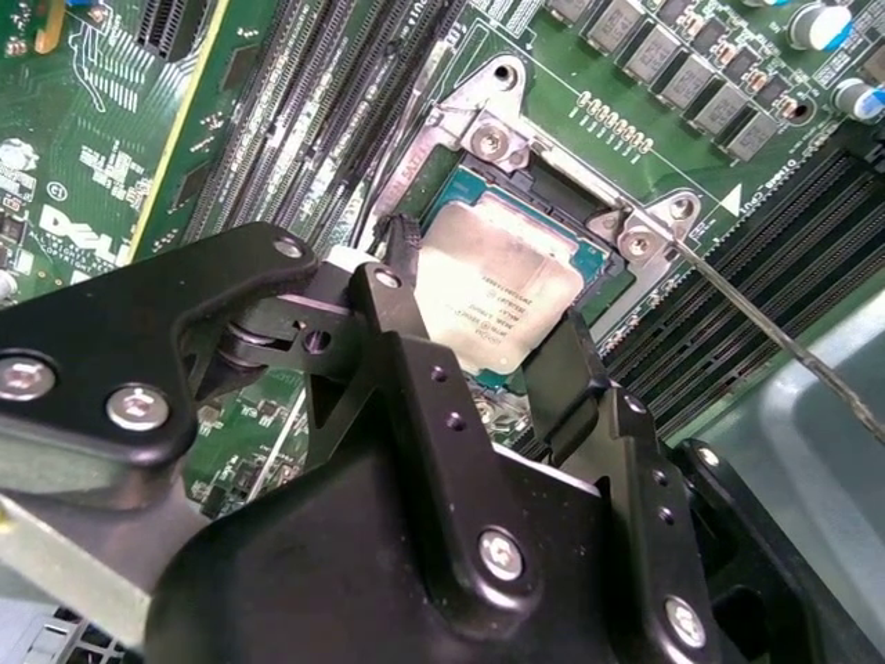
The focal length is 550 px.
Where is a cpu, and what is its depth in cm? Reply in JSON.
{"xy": [505, 284], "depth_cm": 14.6}
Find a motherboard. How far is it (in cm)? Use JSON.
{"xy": [83, 139], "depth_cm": 13.7}
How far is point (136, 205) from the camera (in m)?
0.146
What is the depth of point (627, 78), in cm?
12.4
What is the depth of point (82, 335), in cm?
6.9
